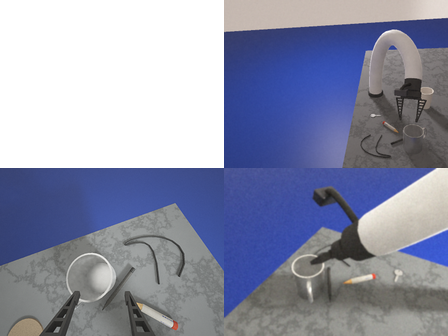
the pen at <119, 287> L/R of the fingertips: right
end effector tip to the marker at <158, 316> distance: 158 mm
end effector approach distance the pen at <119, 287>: 76 mm
